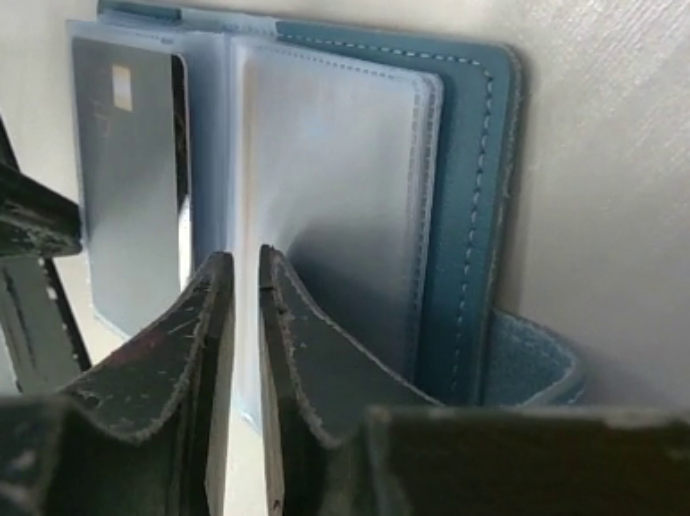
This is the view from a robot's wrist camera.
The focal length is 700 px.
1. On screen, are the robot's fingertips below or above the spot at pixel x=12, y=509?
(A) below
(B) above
B
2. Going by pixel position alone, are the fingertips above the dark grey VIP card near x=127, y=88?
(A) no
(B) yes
A
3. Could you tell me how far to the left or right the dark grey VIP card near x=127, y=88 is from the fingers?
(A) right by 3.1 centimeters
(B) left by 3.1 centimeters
B
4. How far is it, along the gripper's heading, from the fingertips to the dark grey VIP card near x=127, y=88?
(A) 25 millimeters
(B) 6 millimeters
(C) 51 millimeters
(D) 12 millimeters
C
